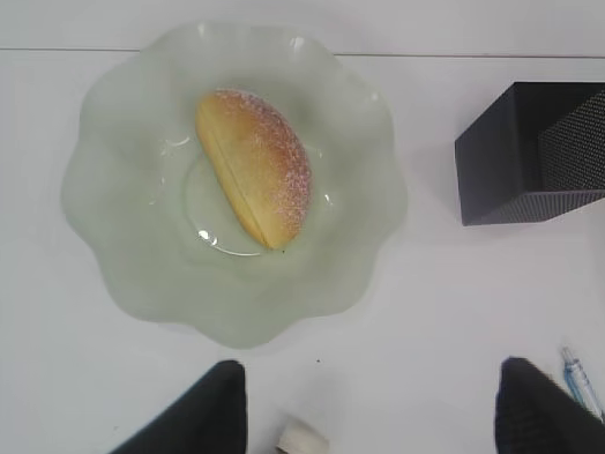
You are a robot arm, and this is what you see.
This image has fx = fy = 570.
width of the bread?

Looks like 0.060 meters.

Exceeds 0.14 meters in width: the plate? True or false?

True.

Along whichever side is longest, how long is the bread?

Roughly 0.109 meters at its longest.

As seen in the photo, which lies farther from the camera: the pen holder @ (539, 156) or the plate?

The farther one is the pen holder.

